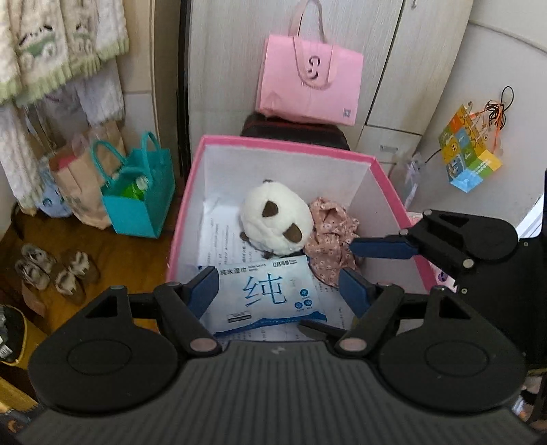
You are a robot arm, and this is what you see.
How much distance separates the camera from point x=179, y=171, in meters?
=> 1.102 meters or so.
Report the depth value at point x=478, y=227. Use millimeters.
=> Close to 136 millimeters.
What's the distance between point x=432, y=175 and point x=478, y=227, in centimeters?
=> Straight line: 105.2 centimeters.
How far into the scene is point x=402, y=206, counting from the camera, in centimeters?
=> It's about 23.6 centimeters away.
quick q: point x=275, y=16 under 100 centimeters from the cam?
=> yes
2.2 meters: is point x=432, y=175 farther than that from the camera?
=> no
